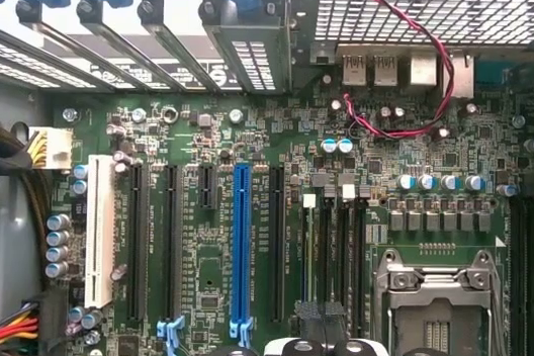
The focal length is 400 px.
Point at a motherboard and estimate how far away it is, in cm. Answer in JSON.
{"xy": [255, 206], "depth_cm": 23.8}
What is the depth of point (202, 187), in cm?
23.0
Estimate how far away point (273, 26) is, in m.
0.132
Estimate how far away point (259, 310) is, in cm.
23.6
